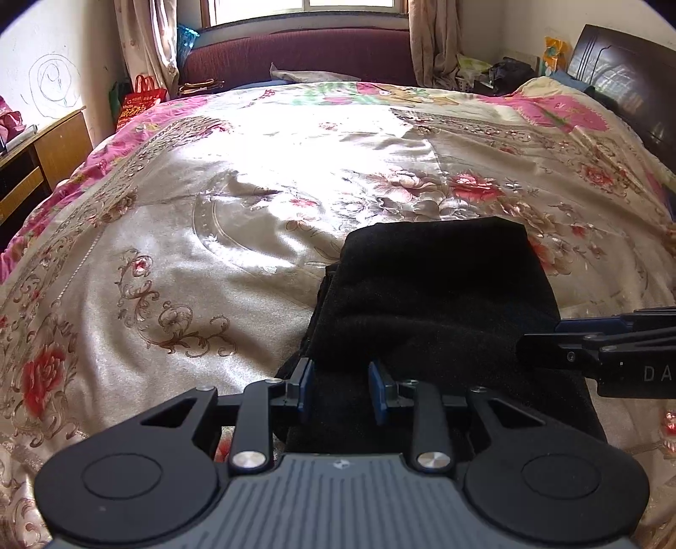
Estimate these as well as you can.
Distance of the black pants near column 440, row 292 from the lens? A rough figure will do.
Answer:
20 centimetres
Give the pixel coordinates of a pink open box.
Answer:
not in this picture
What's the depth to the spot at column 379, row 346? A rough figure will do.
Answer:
16 centimetres
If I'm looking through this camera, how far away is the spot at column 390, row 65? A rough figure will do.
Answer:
170 centimetres
